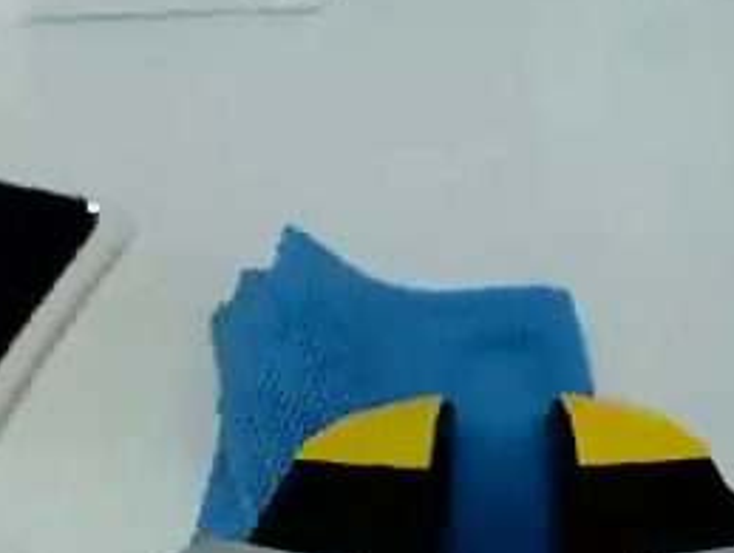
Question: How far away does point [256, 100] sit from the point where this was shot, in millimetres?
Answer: Estimated at 273mm.

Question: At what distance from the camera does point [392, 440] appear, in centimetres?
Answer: Its depth is about 10cm.

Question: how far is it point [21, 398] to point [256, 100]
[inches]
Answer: About 7in, straight-line.

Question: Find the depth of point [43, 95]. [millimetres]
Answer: Close to 311mm.

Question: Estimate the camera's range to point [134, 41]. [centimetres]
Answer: Maybe 35cm.

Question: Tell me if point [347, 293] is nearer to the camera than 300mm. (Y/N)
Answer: Y

